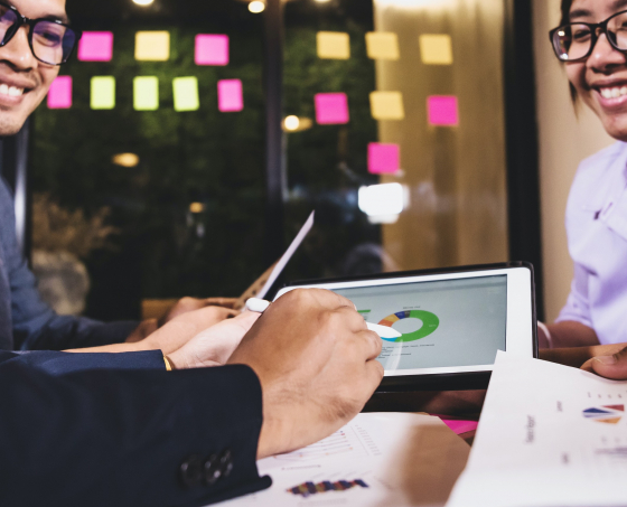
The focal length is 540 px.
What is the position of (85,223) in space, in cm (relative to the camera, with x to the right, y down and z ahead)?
(-121, -16, 288)

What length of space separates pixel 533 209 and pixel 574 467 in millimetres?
1809

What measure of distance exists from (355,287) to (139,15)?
91.5 inches

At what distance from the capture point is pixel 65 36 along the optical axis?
4.59 ft

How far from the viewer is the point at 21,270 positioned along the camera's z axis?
5.02 feet

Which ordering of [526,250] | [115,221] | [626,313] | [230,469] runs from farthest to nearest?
[115,221]
[526,250]
[626,313]
[230,469]

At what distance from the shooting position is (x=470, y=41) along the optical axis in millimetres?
2242

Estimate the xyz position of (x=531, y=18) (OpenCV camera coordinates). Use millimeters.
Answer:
(807, -872, 2012)

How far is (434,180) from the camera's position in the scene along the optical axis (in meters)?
2.39

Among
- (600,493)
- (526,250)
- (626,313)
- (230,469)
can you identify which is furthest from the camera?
(526,250)

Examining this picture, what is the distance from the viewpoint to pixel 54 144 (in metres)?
2.80

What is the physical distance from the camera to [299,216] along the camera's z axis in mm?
2360

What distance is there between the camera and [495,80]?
6.95 feet

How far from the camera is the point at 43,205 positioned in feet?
8.80

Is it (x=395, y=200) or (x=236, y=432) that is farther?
(x=395, y=200)

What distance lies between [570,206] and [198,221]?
191 centimetres

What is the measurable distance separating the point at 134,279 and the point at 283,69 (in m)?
1.39

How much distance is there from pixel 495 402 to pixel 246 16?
2.45 meters

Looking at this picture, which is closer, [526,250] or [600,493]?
[600,493]

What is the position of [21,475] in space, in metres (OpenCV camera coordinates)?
(-0.19, 0.15, 0.36)

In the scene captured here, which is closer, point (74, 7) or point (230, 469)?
point (230, 469)

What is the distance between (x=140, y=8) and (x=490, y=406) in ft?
8.98

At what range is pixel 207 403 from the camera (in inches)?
17.1
